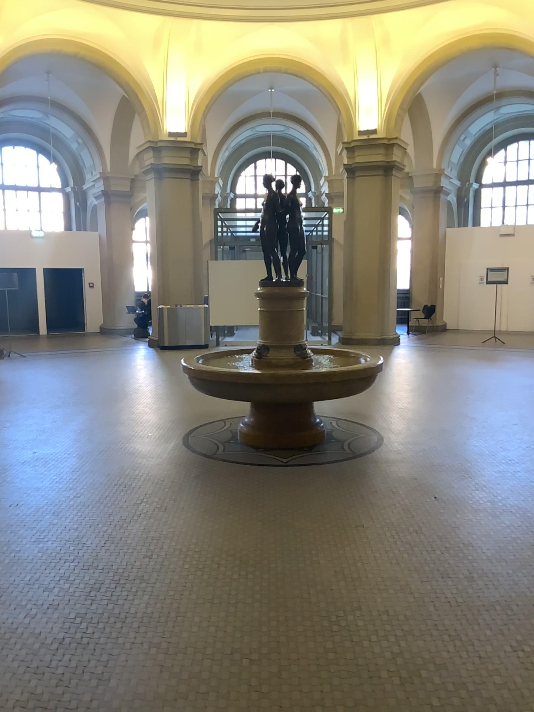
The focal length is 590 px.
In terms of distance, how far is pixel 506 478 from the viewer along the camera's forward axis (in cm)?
447

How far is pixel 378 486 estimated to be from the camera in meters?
4.39

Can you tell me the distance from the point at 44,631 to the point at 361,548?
1.73m

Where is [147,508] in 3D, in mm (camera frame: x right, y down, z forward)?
(-802, 1089, 3992)

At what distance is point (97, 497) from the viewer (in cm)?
420

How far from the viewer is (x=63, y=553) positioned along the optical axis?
335cm

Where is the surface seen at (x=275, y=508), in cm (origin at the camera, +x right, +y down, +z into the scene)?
(6, 109, 400)

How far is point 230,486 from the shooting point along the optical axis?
174 inches

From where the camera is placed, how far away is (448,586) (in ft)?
9.73

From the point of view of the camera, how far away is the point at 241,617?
2.71m

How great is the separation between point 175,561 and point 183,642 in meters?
0.74

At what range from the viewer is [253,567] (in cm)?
318

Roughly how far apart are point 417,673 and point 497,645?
0.42m

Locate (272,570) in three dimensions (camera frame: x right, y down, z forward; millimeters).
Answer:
(36, 1186, 3150)

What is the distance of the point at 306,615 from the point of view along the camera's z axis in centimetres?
273
